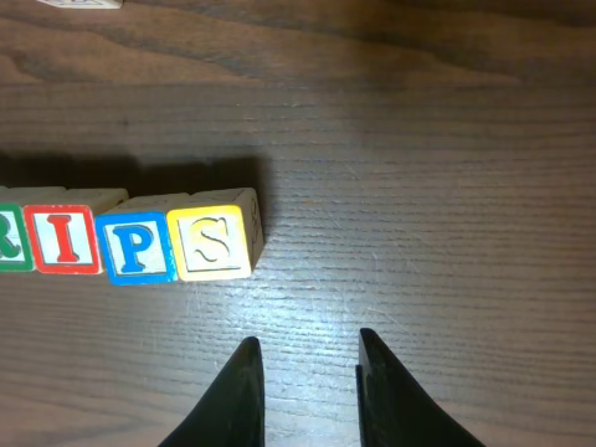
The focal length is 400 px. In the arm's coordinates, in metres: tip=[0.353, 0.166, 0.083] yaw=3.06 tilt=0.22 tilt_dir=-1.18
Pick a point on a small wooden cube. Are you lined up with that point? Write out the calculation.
Small wooden cube: pixel (215, 225)
Going straight down, the gripper lands at: (319, 251)
Error right in the image ~ -0.038 m
Error up in the image ~ 0.019 m
Image right, in the arm's axes = (cos(yaw), sin(yaw)) = (cos(3.06), sin(3.06)) = (-0.997, 0.082)
Image up, in the arm's axes = (-sin(yaw), cos(yaw)) = (-0.082, -0.997)
Move = error right * image right + error up * image up = -0.038 * (-0.997, 0.082) + 0.019 * (-0.082, -0.997) = (0.036, -0.022) m
New position = tip + move = (0.353, 0.166) + (0.036, -0.022) = (0.389, 0.144) m
Length of the move = sqrt(0.036**2 + (-0.022)**2) = 0.042 m
Lined up (within 0.02 m)? 0.042 >= 0.02, so no
